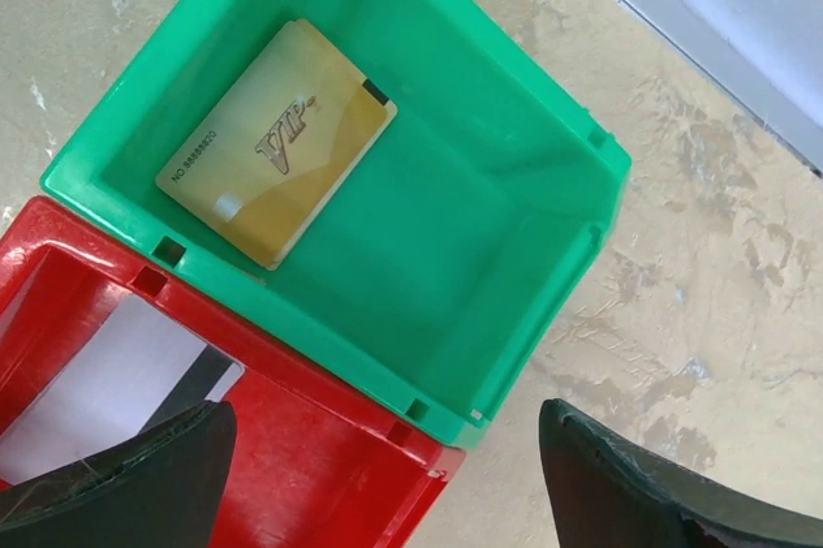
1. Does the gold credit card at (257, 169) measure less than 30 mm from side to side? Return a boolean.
False
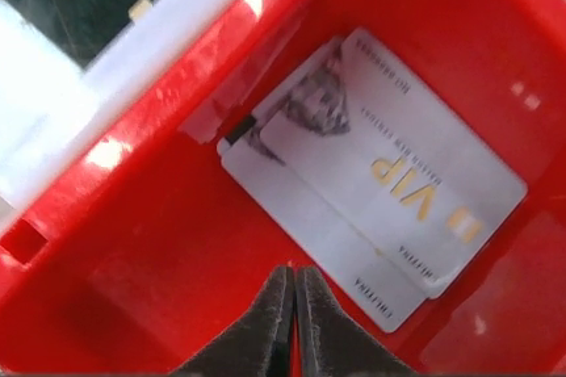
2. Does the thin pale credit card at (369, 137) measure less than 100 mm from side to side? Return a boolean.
True
